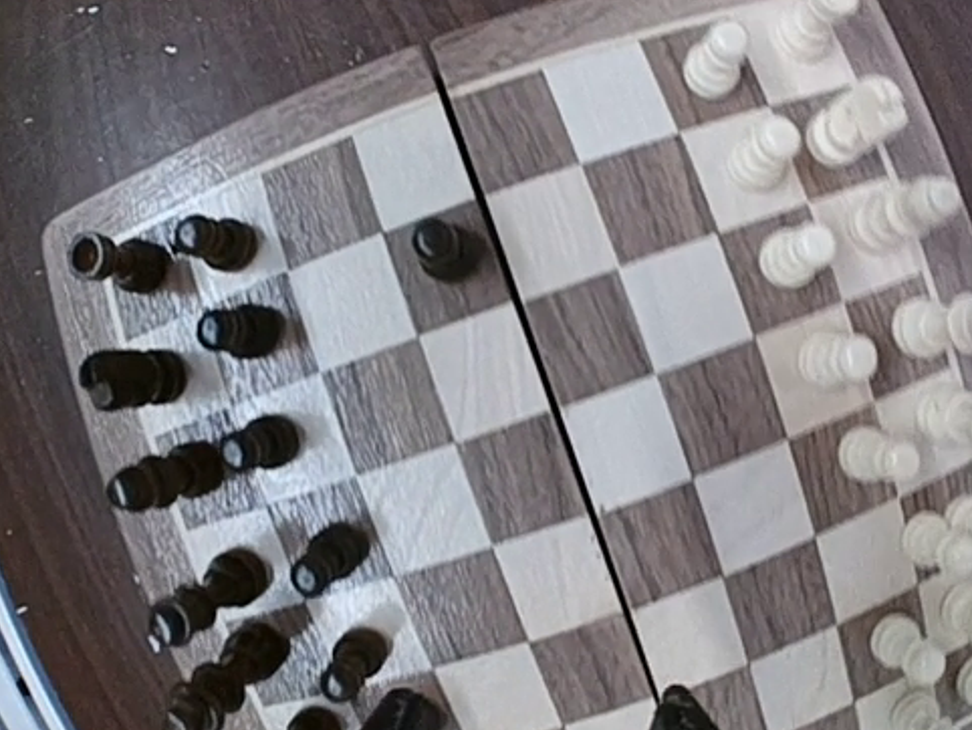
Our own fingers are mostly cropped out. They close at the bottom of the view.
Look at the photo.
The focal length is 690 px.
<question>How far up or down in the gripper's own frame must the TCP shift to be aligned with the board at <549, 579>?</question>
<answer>2 in down</answer>
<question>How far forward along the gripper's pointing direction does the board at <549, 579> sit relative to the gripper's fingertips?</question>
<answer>3 in</answer>
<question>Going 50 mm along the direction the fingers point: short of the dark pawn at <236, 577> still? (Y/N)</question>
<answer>Y</answer>
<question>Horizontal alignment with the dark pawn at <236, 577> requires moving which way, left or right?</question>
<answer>Left</answer>
